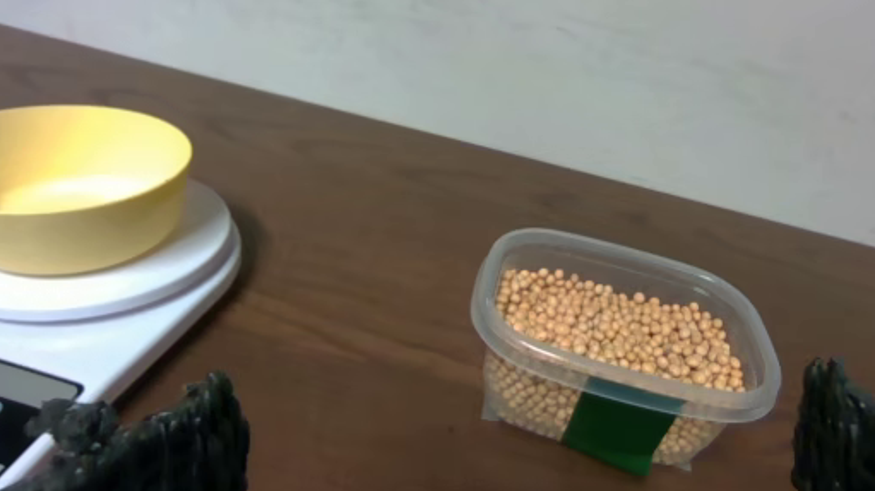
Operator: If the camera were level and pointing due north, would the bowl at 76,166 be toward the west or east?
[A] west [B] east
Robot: A
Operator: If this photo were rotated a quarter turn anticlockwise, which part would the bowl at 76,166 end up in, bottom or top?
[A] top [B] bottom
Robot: B
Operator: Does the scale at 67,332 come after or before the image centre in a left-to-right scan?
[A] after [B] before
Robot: B
